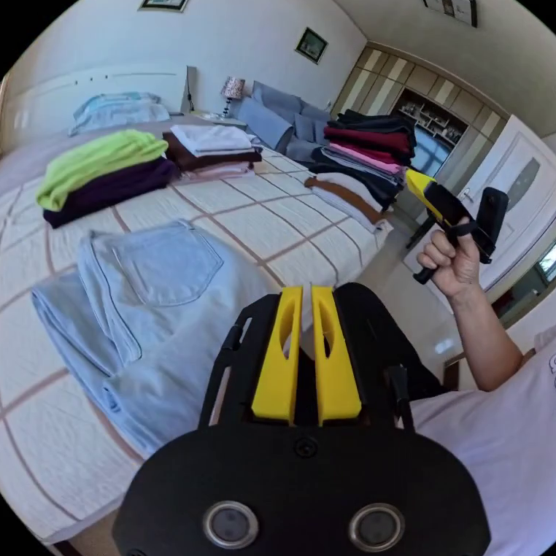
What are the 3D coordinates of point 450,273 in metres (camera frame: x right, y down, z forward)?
(0.266, -0.011, 0.243)

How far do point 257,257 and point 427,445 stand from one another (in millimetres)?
465

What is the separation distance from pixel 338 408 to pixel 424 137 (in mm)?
5356

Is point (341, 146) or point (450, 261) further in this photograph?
point (341, 146)

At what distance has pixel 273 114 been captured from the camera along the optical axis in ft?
6.72

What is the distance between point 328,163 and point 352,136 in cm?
15.9

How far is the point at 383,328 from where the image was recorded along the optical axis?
1.516ft

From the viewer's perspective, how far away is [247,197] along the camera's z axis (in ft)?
2.20

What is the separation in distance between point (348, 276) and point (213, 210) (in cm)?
47.2

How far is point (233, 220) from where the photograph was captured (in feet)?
1.82

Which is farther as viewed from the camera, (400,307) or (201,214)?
(400,307)

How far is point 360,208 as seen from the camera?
79.9 cm

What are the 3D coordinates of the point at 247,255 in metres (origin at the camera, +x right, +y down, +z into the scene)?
(-0.071, -0.052, 0.474)

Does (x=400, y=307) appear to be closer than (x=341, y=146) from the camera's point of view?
No

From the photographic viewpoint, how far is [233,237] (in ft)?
1.65

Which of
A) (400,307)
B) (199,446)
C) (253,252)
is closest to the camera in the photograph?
(199,446)

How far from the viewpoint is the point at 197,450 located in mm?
43

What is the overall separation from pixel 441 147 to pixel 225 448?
531.5 cm

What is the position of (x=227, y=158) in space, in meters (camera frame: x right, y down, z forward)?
(-0.192, -0.436, 0.667)

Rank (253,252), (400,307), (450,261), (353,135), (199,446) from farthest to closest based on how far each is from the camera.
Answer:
(400,307)
(353,135)
(253,252)
(450,261)
(199,446)

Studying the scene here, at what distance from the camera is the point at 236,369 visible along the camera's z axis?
74 mm

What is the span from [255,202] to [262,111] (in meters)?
2.34

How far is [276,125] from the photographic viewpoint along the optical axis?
80.17 inches
